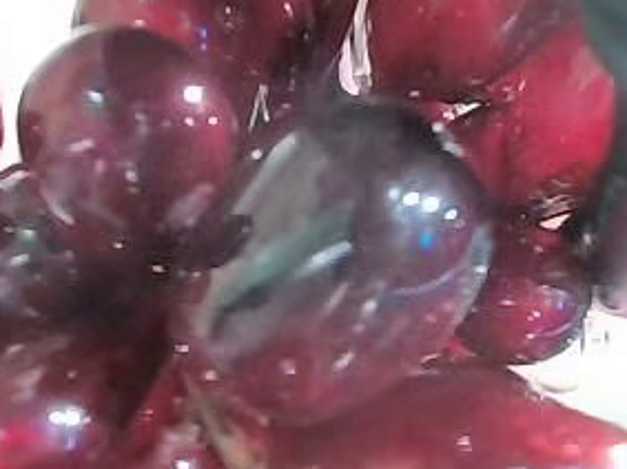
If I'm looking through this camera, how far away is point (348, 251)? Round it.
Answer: roughly 3 inches
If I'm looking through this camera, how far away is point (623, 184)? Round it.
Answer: roughly 3 inches
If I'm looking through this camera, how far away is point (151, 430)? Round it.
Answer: roughly 4 inches
